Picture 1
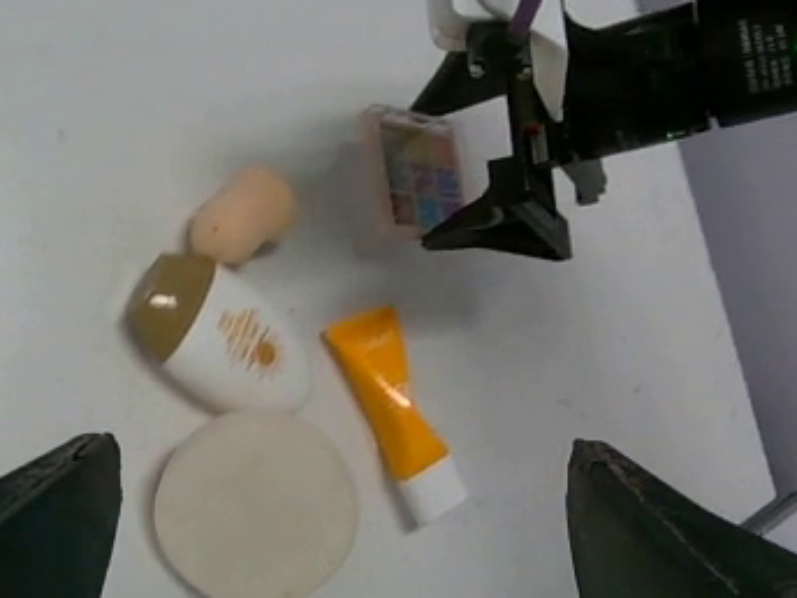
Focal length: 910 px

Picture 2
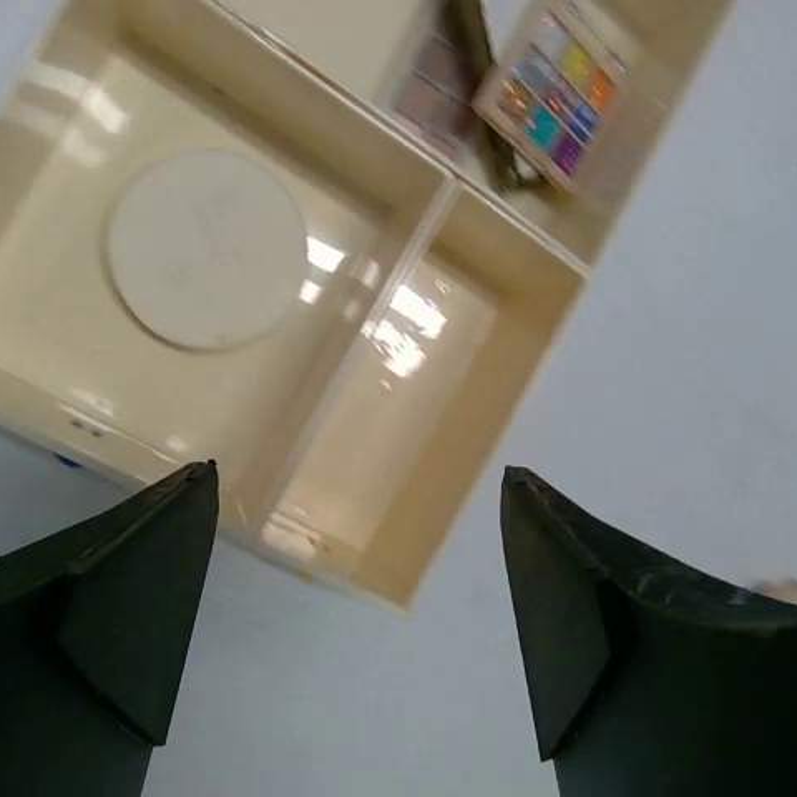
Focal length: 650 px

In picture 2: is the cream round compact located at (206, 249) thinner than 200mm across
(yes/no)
Yes.
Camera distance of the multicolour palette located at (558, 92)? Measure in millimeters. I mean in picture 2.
About 316mm.
